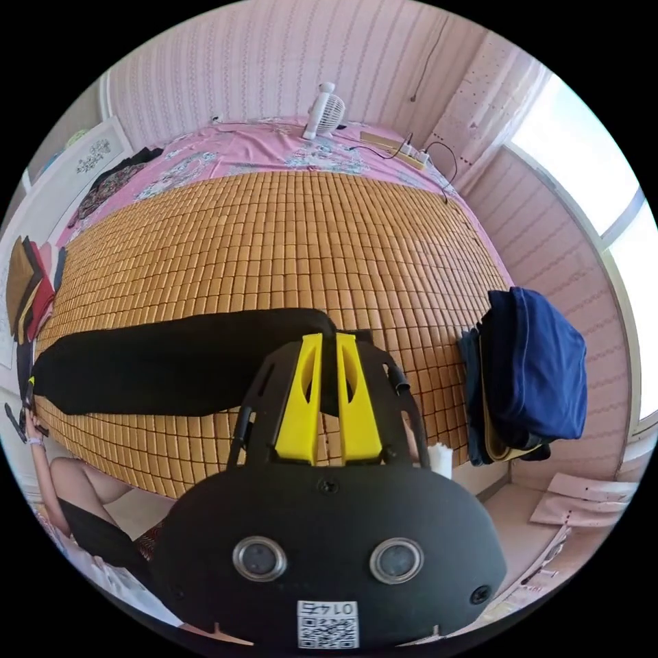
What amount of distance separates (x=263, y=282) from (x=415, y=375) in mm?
355

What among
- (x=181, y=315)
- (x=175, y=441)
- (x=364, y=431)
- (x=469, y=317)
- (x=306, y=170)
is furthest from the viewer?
(x=306, y=170)

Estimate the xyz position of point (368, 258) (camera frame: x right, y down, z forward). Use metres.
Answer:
(0.099, -0.178, 0.430)

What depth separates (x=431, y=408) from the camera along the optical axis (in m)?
0.323

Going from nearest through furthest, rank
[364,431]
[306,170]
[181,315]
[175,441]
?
[364,431] → [175,441] → [181,315] → [306,170]

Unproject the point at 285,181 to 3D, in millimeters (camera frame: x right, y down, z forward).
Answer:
(-137, -503, 512)

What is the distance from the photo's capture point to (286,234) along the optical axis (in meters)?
0.426

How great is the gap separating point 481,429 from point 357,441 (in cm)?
38.4

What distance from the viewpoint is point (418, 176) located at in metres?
0.671

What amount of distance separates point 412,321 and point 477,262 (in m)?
0.412

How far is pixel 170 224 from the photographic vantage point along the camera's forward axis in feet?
1.326

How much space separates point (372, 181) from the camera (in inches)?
22.66

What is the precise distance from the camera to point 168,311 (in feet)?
1.070

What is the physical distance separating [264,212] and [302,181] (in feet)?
0.691

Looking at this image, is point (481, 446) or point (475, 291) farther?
point (475, 291)

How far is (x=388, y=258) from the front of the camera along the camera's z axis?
440 millimetres

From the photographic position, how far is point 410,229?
0.493 meters

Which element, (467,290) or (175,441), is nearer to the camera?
(175,441)

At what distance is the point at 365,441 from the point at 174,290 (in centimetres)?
47.4

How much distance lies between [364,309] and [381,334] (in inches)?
2.31

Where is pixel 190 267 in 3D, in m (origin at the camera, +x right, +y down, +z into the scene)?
(-0.320, -0.154, 0.370)

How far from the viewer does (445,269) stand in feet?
1.518

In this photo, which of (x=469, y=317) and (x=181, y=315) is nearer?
(x=181, y=315)
